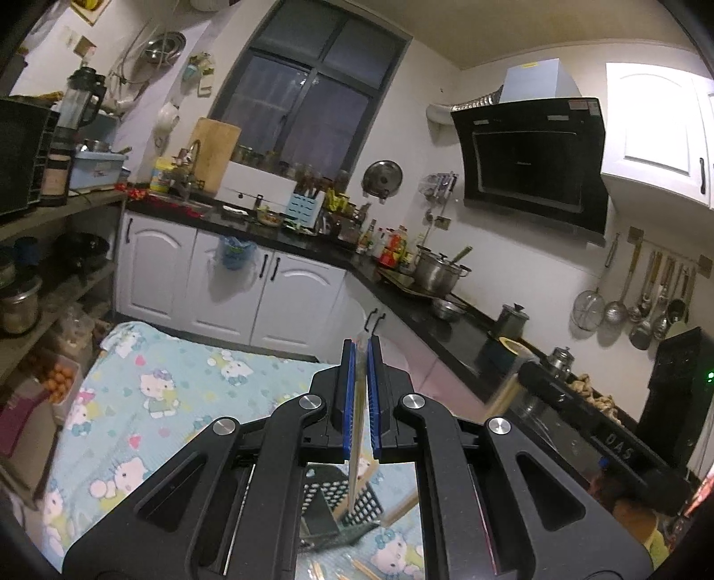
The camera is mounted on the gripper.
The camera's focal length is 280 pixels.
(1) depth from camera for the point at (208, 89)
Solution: 1279 mm
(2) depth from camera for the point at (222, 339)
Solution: 1405 mm
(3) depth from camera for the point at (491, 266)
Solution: 1329 mm
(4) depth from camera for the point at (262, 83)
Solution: 1540 mm
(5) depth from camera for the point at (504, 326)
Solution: 1017 mm
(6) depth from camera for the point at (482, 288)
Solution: 1358 mm
